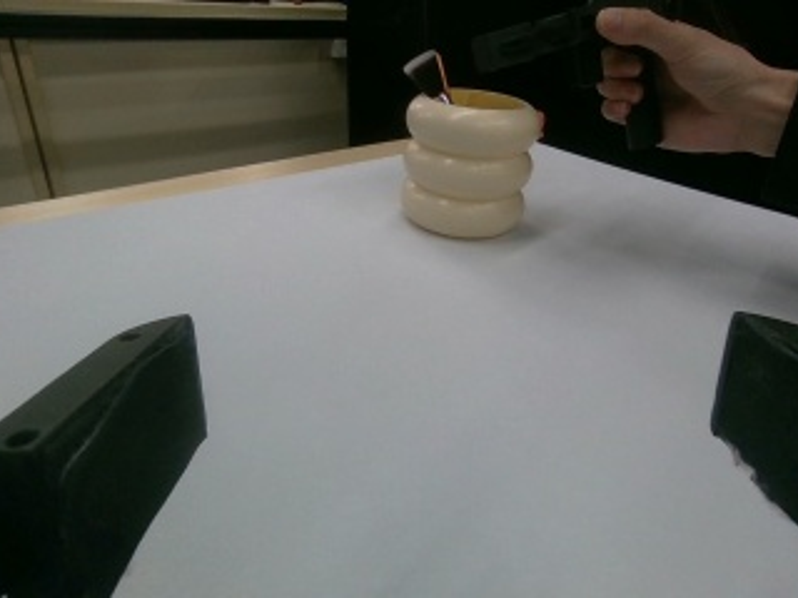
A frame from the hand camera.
The cream ribbed holder measures 97 mm across.
The z-distance from the camera to the brush is 406 mm.
